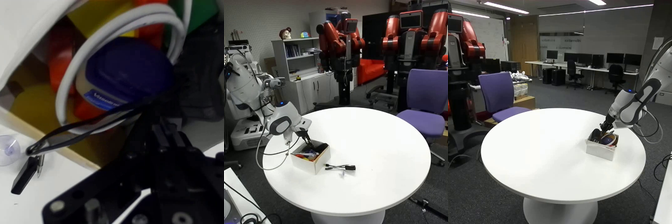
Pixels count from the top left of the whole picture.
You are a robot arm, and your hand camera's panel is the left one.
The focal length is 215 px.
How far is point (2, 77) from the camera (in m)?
0.149
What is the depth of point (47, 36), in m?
0.221
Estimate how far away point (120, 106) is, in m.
0.155
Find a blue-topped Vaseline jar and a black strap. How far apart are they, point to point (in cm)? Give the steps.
Blue-topped Vaseline jar: at (121, 77), depth ≈ 14.6 cm
Black strap: at (65, 128), depth ≈ 15.9 cm
Gap in the image plane ≈ 5.5 cm
Depth gap = 15.9 - 14.6 = 1.3 cm
Straight-line distance = sqrt(gap in the image plane^2 + depth gap^2) = sqrt(5.5^2 + 1.3^2) = 5.7 cm
